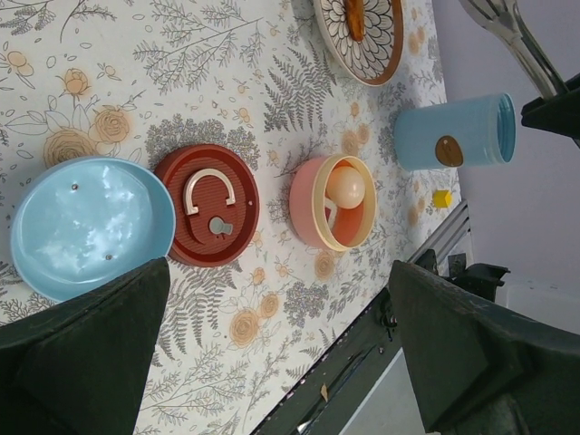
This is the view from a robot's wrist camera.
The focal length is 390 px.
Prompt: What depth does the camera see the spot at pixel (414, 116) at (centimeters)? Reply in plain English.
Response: Its depth is about 63.1 cm.

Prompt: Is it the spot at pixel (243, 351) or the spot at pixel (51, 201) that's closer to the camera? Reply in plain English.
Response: The spot at pixel (51, 201) is nearer.

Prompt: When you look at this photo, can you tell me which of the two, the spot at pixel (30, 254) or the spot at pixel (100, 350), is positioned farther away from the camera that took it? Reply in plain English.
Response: The farther one is the spot at pixel (30, 254).

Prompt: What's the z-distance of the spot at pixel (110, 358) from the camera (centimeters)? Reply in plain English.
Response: About 9.9 cm from the camera.

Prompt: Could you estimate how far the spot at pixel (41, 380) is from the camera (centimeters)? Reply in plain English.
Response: Somewhere near 7.1 cm.

